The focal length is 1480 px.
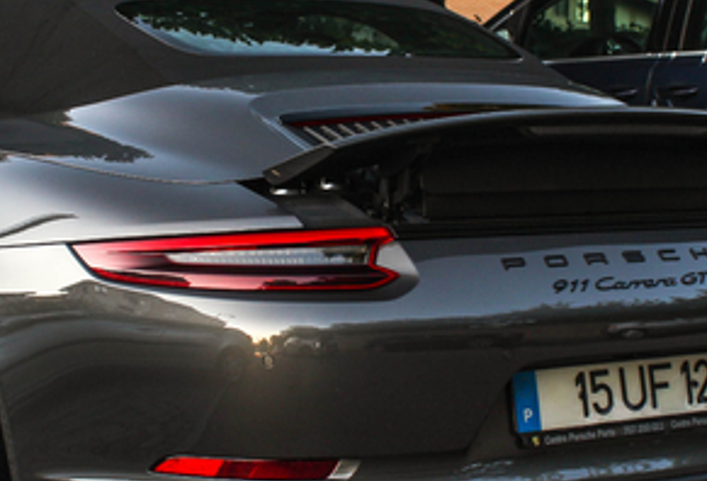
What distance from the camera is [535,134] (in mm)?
2790

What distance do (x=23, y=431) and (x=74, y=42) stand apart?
104 centimetres

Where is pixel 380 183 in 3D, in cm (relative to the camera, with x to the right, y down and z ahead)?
(5, -11, 277)

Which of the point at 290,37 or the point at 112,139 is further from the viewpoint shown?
the point at 290,37

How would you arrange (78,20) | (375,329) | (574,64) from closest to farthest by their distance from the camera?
(375,329)
(78,20)
(574,64)

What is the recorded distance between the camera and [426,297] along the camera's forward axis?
264cm

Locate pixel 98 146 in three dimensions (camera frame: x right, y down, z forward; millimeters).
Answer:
(-525, -193, 3015)

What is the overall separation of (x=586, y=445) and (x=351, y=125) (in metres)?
0.78

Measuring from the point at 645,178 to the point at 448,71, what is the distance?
2.40ft

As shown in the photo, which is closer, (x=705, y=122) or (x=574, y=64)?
(x=705, y=122)

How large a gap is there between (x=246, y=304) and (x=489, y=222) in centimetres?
51

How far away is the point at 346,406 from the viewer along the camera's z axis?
2.59 m

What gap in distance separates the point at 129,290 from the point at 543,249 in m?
0.77

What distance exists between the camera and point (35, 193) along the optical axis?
2.93 m

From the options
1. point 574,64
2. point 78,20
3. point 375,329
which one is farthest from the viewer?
point 574,64

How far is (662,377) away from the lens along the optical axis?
2.89 meters

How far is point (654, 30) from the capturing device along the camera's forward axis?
266 inches

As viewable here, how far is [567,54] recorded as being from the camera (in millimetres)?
7074

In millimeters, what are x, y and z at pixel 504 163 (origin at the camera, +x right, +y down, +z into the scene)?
(282, -144, 2802)

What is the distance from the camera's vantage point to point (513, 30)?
7113 millimetres

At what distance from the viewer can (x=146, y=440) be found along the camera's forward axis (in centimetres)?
267

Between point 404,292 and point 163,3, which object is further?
point 163,3

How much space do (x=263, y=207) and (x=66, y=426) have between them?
56cm
